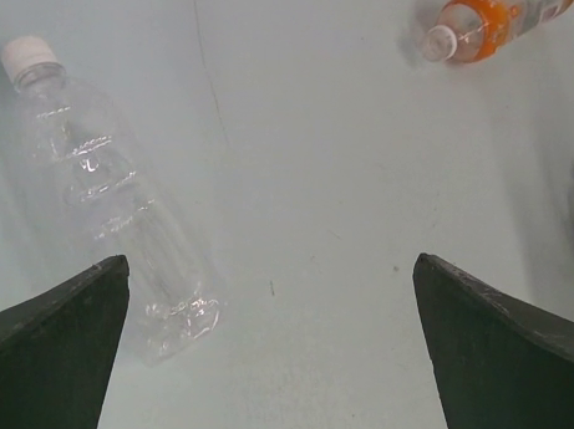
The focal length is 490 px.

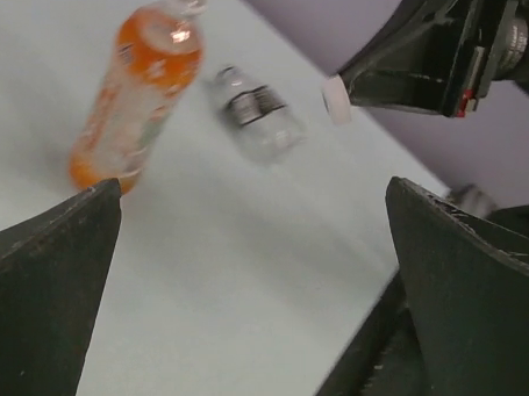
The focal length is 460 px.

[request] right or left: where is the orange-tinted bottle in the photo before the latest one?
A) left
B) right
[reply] B
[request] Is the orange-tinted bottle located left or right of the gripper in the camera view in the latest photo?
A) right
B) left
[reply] B
